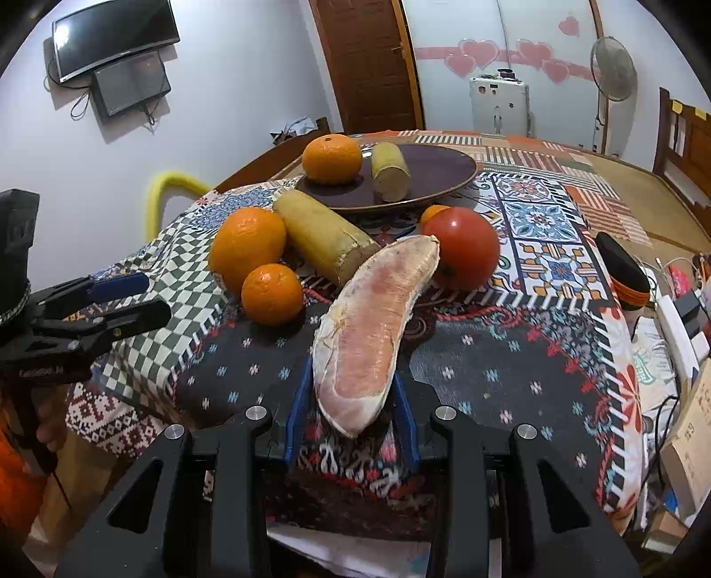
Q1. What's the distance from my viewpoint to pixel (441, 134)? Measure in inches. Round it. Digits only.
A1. 41

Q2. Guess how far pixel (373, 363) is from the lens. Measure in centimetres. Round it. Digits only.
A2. 10

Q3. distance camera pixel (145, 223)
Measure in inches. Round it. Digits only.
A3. 41

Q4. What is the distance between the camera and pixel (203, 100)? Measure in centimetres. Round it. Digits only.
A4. 115

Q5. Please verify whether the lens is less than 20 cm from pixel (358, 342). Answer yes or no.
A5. Yes

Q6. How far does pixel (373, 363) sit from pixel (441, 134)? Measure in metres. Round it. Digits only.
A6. 1.26

